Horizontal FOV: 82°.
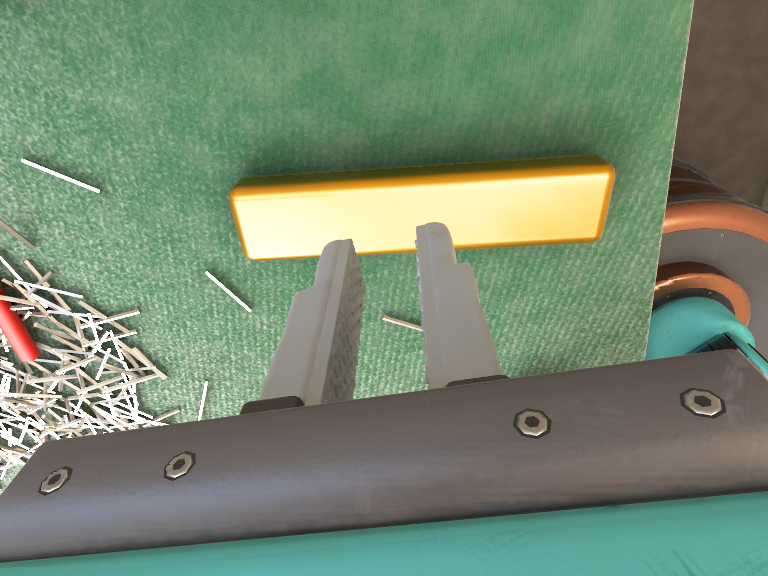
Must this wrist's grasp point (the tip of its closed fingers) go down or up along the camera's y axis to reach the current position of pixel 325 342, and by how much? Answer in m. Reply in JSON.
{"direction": "down", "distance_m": 0.024}

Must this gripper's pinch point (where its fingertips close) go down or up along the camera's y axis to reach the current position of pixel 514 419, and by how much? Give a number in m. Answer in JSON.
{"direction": "down", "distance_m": 0.028}

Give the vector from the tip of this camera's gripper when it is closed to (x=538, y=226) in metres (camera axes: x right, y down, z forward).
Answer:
(0.145, -0.048, 0.265)

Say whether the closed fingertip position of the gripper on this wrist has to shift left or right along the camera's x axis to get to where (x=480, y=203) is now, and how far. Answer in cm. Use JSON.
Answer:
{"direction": "right", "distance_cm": 8.7}

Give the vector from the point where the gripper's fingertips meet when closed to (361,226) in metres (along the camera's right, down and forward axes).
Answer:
(-0.023, -0.048, 0.269)

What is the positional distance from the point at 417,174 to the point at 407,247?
0.233 ft

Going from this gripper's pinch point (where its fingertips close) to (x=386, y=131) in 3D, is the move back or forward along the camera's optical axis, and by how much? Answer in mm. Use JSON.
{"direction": "forward", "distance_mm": 269}

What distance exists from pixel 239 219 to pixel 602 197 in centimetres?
33.9

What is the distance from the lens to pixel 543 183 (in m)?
0.395

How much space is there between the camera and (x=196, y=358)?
58.7 cm

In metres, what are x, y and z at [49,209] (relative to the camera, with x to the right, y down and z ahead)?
(-0.360, -0.085, 0.474)

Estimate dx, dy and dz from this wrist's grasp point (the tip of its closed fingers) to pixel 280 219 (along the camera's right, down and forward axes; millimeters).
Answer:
(-101, -54, 267)

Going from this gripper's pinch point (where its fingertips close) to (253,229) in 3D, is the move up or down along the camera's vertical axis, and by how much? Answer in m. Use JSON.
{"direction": "up", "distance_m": 0.046}

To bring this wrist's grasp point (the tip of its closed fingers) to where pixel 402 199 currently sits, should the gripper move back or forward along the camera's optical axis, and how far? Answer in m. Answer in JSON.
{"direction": "forward", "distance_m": 0.254}

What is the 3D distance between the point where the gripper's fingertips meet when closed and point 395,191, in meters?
0.262

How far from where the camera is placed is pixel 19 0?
14.57 inches

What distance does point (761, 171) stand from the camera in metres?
1.173

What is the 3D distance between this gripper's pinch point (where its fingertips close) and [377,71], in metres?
0.303

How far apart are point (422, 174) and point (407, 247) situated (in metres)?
0.072

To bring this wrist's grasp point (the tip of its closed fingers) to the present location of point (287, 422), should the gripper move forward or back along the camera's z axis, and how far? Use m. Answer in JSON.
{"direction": "back", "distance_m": 0.085}
